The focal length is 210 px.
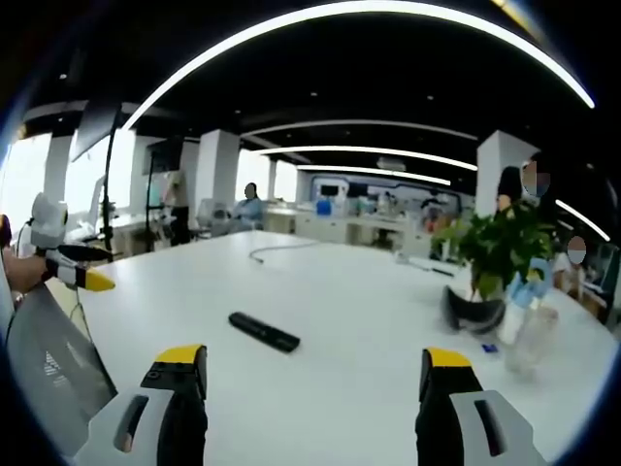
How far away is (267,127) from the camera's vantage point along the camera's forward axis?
11.490ft

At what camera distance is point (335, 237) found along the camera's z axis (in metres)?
2.755

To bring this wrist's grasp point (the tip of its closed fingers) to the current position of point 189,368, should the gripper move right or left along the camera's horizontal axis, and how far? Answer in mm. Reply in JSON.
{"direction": "left", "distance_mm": 68}

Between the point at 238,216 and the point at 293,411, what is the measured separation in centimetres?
268.0

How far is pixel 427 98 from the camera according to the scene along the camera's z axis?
1.798 m

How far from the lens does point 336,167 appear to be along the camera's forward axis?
500.3 centimetres

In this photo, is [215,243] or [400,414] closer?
[400,414]

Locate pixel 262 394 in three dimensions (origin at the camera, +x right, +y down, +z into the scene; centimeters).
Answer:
(-6.4, 18.7, 21.3)

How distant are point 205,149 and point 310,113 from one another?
7.177 feet

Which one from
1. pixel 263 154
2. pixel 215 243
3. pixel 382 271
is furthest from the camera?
pixel 263 154

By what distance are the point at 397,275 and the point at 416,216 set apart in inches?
105.75

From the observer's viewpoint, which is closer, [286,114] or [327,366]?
[327,366]

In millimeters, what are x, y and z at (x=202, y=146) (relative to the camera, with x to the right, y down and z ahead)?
(-2227, -2124, 3355)

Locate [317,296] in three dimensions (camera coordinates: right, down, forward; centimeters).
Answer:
(1.5, 11.8, 51.8)

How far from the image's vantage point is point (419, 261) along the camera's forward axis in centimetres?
93.4

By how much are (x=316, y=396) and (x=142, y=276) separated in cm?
60.5

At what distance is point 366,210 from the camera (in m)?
4.164

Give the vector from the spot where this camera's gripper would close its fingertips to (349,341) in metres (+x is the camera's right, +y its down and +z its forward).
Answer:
(0.058, 0.111, 0.219)

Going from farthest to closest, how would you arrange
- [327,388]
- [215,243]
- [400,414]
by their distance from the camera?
1. [215,243]
2. [327,388]
3. [400,414]

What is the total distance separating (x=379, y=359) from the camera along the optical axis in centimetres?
29.5

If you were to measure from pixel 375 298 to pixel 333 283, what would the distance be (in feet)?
0.460

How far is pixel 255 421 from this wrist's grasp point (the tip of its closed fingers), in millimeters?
167

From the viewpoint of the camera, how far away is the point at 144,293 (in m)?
0.387

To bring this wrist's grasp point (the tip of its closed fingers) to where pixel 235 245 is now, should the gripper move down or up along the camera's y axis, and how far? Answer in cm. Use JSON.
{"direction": "up", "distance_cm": 8.1}

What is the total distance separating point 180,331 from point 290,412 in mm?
246

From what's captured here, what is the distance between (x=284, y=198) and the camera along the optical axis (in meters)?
4.913

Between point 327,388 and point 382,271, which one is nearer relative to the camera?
point 327,388
